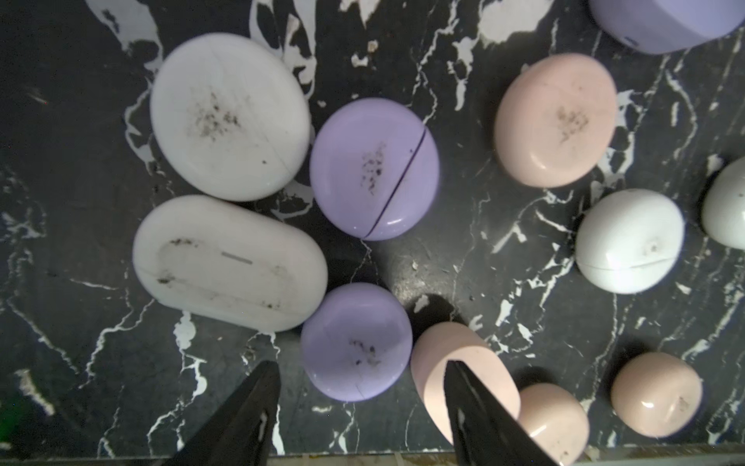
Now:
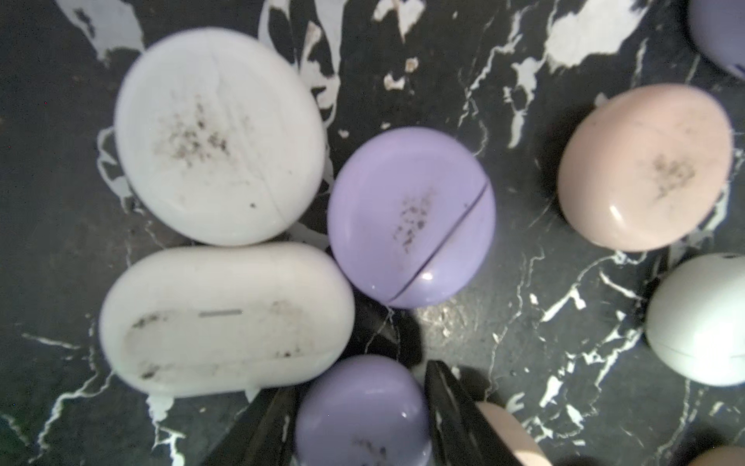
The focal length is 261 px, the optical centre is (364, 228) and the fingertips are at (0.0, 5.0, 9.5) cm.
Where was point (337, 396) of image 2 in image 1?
[332, 312]
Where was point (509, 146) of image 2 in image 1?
[455, 109]
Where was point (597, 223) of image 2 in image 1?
[523, 166]
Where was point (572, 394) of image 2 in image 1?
[522, 314]
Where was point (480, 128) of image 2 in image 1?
[431, 95]
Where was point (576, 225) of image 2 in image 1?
[510, 170]
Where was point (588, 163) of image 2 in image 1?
[511, 118]
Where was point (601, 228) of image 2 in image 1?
[526, 170]
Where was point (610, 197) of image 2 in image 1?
[528, 144]
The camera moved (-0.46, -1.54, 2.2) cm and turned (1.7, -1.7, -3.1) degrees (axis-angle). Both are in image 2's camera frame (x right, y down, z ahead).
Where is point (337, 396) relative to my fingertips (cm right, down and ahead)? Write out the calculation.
Match in image 1: (332, 312)
Lens distortion: small
Corrected for the turn = (332, 312) rotated by (-1.7, 1.7, 3.1) degrees = (335, 319)
Parallax in y = 319 - 396 = -77 px
Pixels from centre = 319 - 228 = 91 px
Depth = (focal length * move down - pixels from centre * move ahead) / parallax = (261 * (-1.54) - 91 * 2.2) / (-77) = (-401.94 - 200.2) / (-77) = -602.14 / (-77) = 7.8 cm
Right of the camera: about -0.8 cm
Down from the camera: about 4.7 cm
From the fingertips = (right, down, depth) - fingertips = (-0.8, 4.7, 7.8) - (0.0, 5.0, 9.5) = (-0.8, -0.3, -1.7) cm
Between the fingers? maybe
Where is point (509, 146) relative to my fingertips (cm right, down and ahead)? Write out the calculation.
Match in image 1: (455, 109)
Lens distortion: small
Corrected for the turn = (455, 109) rotated by (-1.7, 1.7, 3.1) degrees = (469, 122)
Parallax in x = 469 - 509 = -40 px
Pixels from centre = 469 - 364 = 105 px
Depth = (focal length * move right - pixels from centre * move ahead) / parallax = (261 * (-0.46) - 105 * 2.2) / (-40) = (-120.06 - 231) / (-40) = -351.06 / (-40) = 8.8 cm
Right of the camera: about 4.9 cm
Down from the camera: about -2.6 cm
From the fingertips = (right, down, depth) - fingertips = (4.9, -2.6, 8.8) - (0.0, 5.0, 9.5) = (4.9, -7.6, -0.7) cm
Between the fingers? no
